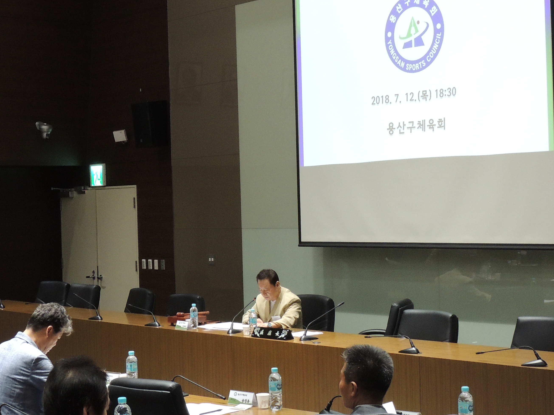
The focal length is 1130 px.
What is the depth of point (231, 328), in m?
9.49
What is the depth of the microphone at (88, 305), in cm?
1085.1
